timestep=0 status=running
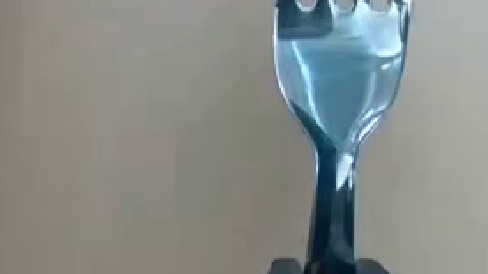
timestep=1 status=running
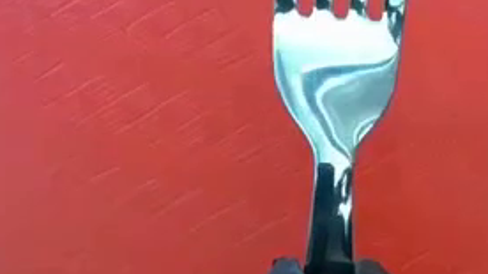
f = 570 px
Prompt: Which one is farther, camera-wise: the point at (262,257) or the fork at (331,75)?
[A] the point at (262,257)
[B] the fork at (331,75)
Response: [A]

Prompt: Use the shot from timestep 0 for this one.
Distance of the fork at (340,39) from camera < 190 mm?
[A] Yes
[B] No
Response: [A]

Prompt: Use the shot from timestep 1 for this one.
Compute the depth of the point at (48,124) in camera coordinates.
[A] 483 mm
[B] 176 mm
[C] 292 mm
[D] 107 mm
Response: [B]

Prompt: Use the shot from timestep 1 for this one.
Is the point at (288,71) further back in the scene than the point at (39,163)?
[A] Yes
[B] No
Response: [B]

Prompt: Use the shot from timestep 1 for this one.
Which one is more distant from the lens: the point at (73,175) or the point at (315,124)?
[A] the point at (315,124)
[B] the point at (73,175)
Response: [B]

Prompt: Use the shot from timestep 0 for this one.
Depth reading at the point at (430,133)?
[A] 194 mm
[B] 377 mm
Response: [A]

